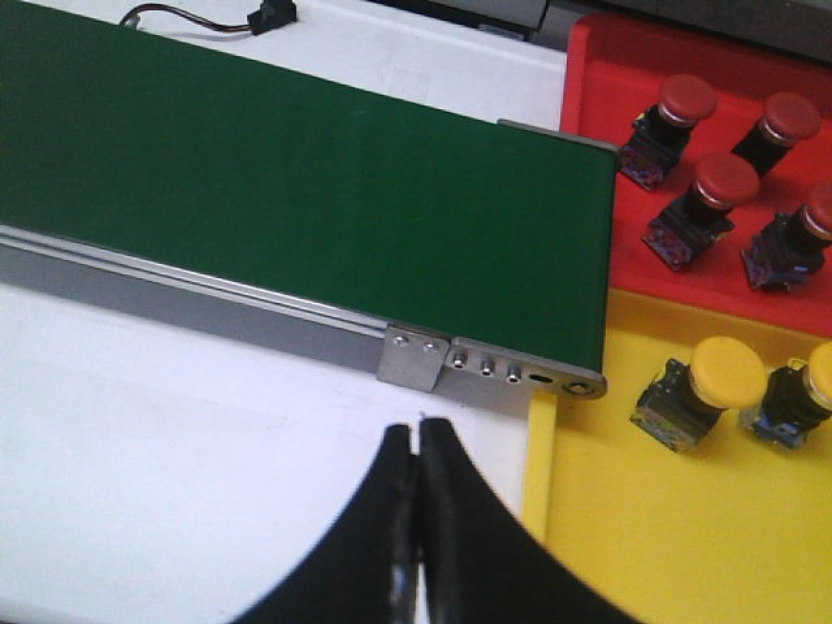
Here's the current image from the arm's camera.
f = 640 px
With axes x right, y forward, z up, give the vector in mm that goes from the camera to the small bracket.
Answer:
[0, 346, -36]
